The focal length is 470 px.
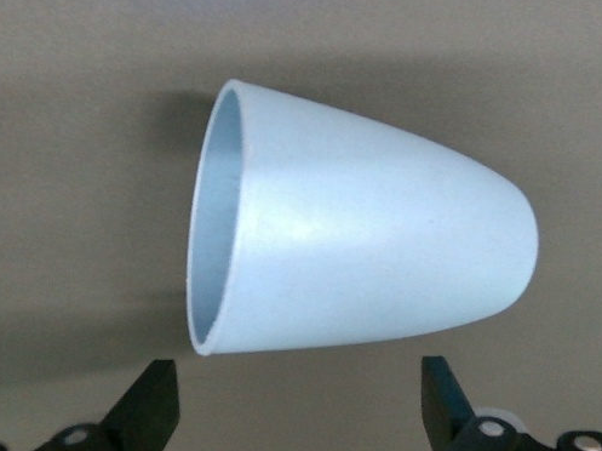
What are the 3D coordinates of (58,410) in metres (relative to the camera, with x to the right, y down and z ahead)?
(-0.106, 0.081, 0.214)

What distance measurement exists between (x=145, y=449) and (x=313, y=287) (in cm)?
6.7

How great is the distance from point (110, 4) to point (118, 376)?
151 millimetres

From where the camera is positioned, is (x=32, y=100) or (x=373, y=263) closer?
(x=373, y=263)

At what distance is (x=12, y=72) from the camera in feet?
0.49

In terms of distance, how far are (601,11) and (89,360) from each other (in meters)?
0.25

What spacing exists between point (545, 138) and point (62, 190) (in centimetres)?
19.0

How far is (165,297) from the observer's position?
0.20 m

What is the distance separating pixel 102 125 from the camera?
0.16 meters

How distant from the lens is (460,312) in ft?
0.45

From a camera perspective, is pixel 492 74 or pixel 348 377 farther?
pixel 348 377

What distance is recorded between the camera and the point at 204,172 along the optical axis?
0.15m

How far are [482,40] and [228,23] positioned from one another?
9.2 centimetres

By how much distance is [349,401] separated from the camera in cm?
24.6

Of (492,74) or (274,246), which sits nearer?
(274,246)

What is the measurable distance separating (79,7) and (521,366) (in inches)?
10.48

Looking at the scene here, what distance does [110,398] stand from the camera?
21.6cm

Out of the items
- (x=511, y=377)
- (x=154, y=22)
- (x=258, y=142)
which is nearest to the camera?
(x=258, y=142)

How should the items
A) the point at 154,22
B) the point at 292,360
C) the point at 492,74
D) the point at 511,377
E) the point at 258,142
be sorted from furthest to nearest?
the point at 511,377 → the point at 292,360 → the point at 492,74 → the point at 154,22 → the point at 258,142

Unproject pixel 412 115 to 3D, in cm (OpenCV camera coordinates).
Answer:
(4.3, -4.2, 17.6)

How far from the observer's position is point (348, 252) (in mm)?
112

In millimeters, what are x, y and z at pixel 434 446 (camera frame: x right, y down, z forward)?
(39, 65, 137)

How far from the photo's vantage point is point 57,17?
14.3 centimetres
